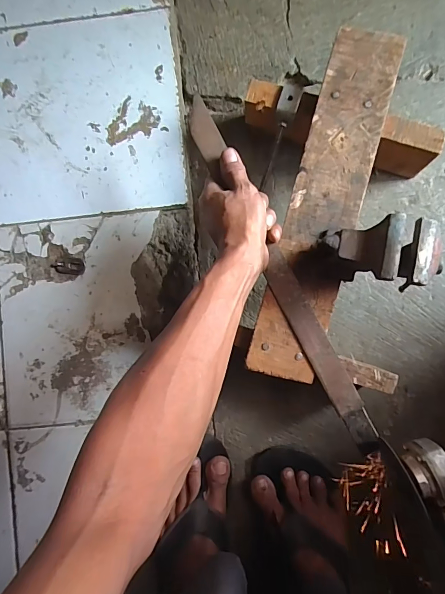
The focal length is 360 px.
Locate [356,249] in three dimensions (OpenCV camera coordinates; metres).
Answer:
(0.129, -0.045, 0.350)

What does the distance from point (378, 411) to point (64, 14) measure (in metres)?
0.74

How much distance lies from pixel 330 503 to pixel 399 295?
29.9cm

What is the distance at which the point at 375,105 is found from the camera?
41.3 cm

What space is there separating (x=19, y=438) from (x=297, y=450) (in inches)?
15.74

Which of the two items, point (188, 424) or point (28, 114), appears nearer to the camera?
point (188, 424)

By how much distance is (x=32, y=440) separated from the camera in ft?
1.72

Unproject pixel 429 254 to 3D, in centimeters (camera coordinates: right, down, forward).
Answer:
(18.8, -3.9, 33.0)

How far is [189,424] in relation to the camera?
286 mm

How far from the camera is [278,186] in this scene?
0.53 m

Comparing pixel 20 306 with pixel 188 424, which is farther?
pixel 20 306

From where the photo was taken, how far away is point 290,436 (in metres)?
0.52

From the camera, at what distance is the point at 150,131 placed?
1.751 feet

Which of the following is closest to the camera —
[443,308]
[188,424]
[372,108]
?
[188,424]

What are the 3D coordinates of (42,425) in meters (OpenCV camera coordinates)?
(-0.260, 0.185, 0.523)

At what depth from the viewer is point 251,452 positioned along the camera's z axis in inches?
20.55

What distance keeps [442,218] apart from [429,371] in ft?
0.70

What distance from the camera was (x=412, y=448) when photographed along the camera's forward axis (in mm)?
367

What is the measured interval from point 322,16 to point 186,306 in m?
0.48

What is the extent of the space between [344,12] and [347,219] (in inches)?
13.04

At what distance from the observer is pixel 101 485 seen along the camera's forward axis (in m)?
0.24

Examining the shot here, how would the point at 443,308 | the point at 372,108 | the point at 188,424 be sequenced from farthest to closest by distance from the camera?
the point at 443,308 → the point at 372,108 → the point at 188,424

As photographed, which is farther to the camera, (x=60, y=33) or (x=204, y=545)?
(x=60, y=33)
